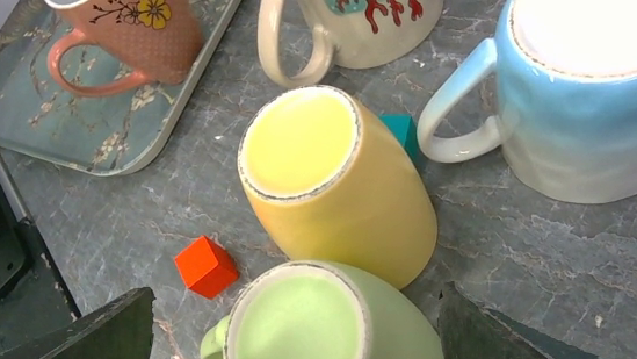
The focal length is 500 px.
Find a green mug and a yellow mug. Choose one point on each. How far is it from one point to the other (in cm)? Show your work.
Green mug: pixel (325, 349), depth: about 17.0 cm
Yellow mug: pixel (332, 181), depth: about 19.3 cm
Offset in the image plane: about 5.9 cm
Depth offset = 19.3 - 17.0 = 2.3 cm
Straight-line distance = sqrt(offset in the image plane^2 + depth offset^2) = sqrt(5.9^2 + 2.3^2) = 6.3 cm
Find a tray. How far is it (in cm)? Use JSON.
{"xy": [99, 135], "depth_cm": 42.2}
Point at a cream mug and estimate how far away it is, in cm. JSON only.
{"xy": [369, 1], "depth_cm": 29.3}
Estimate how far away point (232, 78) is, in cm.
38.9
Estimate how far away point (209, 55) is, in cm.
39.9
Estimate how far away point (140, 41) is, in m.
0.35
